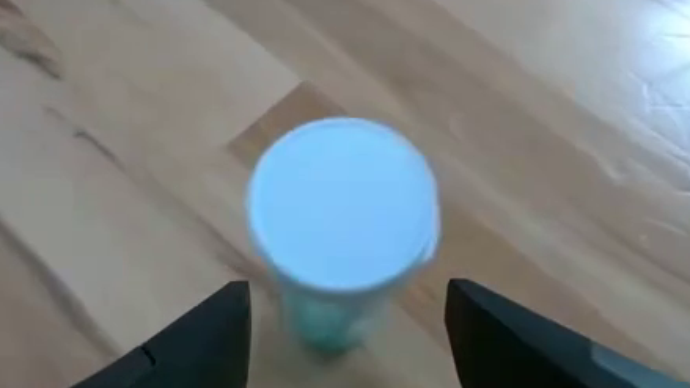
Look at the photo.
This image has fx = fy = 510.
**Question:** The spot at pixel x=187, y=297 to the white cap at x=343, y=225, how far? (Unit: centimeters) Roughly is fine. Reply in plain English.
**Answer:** The real-world distance between the spot at pixel x=187, y=297 and the white cap at x=343, y=225 is approximately 7 cm.

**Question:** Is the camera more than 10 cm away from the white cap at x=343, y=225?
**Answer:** nope

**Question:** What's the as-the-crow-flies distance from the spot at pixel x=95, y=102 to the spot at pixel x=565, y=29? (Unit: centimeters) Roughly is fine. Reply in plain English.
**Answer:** The 3D distance between the spot at pixel x=95, y=102 and the spot at pixel x=565, y=29 comes to 15 cm.

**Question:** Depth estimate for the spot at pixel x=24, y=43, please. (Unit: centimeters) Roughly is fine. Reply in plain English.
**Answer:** The distance from the camera to the spot at pixel x=24, y=43 is 16 cm.

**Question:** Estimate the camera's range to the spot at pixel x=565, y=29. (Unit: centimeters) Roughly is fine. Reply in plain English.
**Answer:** The spot at pixel x=565, y=29 is at a depth of 17 cm.

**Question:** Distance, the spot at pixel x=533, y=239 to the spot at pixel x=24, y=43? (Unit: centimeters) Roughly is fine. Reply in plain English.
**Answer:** The distance of the spot at pixel x=533, y=239 from the spot at pixel x=24, y=43 is about 17 cm.

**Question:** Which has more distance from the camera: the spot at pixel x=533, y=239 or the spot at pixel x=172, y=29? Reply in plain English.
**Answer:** Checking the spot at pixel x=172, y=29 against the spot at pixel x=533, y=239, the farther from the camera turns out to be the spot at pixel x=172, y=29.

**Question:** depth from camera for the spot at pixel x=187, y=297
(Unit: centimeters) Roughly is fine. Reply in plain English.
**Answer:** The spot at pixel x=187, y=297 appears at a camera distance of 13 cm.

